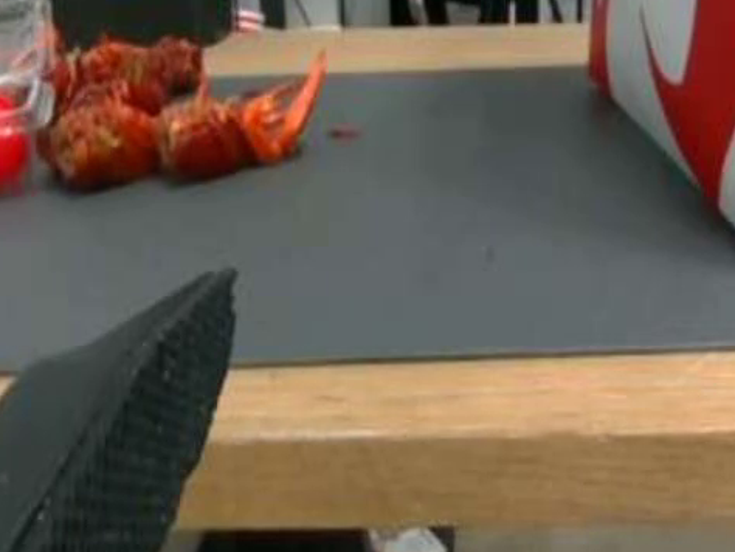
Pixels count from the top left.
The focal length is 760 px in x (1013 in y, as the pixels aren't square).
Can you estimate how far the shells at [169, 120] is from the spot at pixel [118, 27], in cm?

roughly 44.5 cm

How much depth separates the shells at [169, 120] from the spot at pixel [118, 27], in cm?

roughly 40.1 cm

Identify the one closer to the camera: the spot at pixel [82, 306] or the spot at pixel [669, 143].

the spot at pixel [82, 306]

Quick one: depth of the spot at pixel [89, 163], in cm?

roughly 37.3 cm

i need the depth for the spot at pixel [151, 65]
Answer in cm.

roughly 50.8 cm

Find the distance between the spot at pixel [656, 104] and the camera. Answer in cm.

roughly 35.4 cm

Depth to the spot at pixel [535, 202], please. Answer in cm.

roughly 32.6 cm

